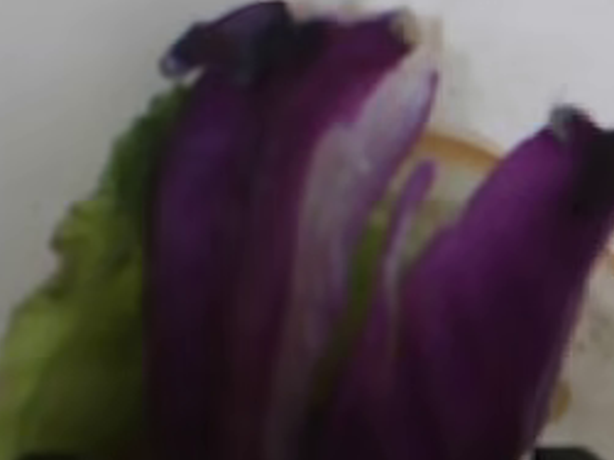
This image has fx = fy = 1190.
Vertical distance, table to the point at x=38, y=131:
0 cm.
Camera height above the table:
15 cm.
